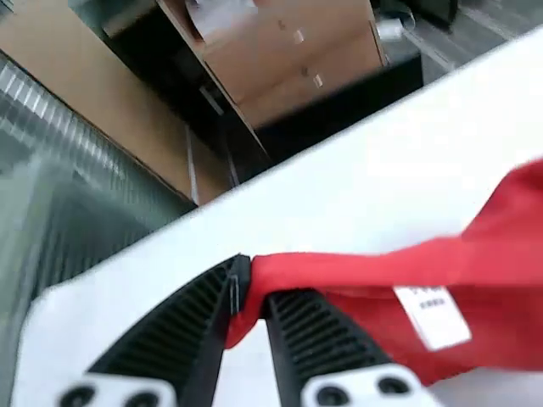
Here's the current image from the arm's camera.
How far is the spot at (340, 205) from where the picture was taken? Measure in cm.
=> 42.7 centimetres, roughly.
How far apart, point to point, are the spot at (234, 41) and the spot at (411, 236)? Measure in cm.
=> I'd say 112.3 centimetres.
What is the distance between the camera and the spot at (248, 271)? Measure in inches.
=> Somewhere near 4.8 inches.
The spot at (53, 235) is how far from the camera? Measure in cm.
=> Roughly 79.0 centimetres from the viewpoint.
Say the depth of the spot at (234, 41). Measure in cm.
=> Maybe 131.6 centimetres.
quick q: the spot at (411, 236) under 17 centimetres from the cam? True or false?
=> False.
